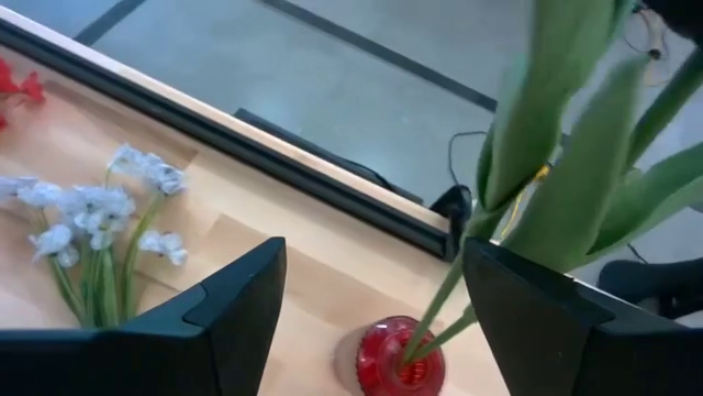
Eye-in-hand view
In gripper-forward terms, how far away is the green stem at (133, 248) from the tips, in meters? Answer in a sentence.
In the pointing direction, the distance still to close between the jaws and the green stem at (133, 248) is 0.157 m.
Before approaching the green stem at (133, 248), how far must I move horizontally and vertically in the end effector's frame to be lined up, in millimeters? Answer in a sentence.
To center the green stem at (133, 248) on the tool axis, the gripper moves 185 mm left and 85 mm down.
